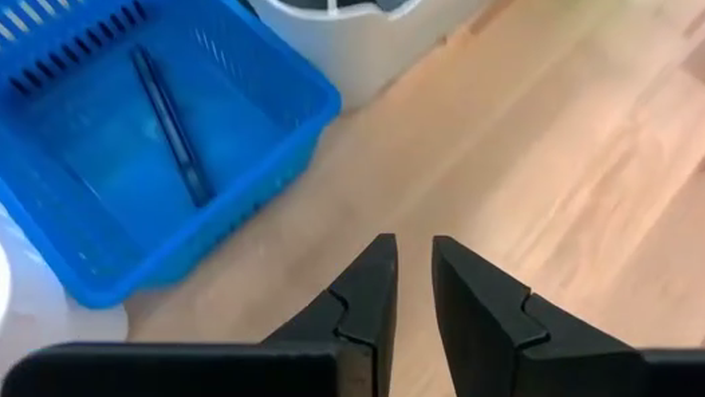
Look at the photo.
Q1. What's the z-distance of point (292, 196) from the camera, in mm?
A1. 213 mm

Q2. how far away is the blue tray at pixel (278, 69) from the camera in this shot
I need it in mm.
A2. 182 mm

Q3. Distance, point (52, 51) to the blue tray at pixel (278, 69), in mm?
A3. 124 mm

Q4. How far is point (74, 309) to point (22, 111), in mm?
A4. 129 mm

Q5. Tell me how far into the scene point (74, 309) sits, measured from the camera. I need it in mm.
A5. 143 mm

